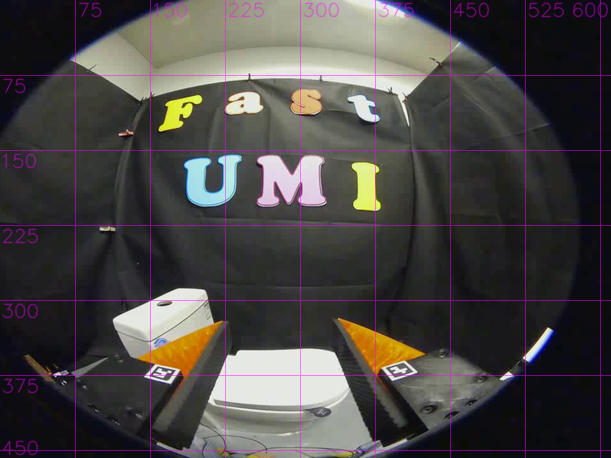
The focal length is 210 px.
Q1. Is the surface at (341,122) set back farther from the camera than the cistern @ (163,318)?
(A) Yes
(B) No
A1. (A) Yes

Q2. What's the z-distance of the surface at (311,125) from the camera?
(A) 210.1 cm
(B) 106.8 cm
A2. (B) 106.8 cm

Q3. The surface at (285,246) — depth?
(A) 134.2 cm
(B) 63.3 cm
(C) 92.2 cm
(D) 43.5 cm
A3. (C) 92.2 cm

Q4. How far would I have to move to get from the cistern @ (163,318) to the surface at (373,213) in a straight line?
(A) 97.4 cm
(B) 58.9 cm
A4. (A) 97.4 cm

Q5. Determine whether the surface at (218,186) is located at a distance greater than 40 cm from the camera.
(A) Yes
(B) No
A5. (A) Yes

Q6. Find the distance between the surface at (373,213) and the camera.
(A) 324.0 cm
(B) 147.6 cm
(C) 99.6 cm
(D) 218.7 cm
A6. (C) 99.6 cm

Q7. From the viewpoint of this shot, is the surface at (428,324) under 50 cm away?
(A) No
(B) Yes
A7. (A) No

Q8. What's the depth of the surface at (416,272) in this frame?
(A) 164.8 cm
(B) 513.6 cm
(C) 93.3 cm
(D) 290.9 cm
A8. (C) 93.3 cm

